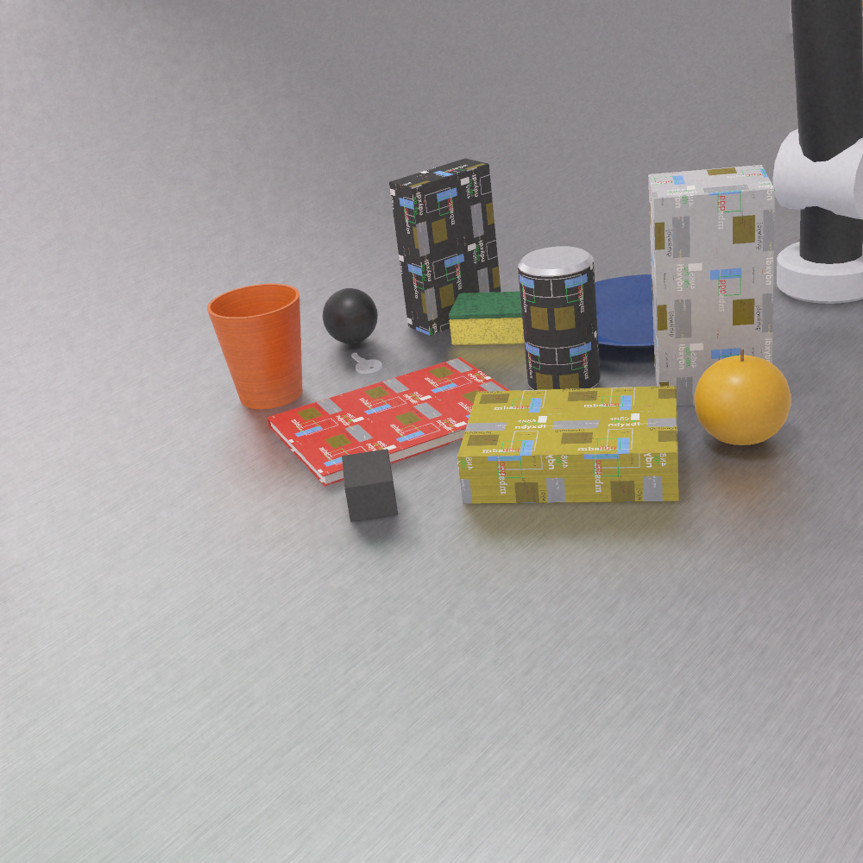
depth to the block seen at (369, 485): 36.5 inches
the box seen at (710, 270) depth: 39.0 inches
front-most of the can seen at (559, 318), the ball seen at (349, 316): the can
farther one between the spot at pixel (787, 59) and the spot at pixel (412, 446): the spot at pixel (787, 59)
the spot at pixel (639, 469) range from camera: 35.7 inches
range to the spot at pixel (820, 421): 39.3 inches
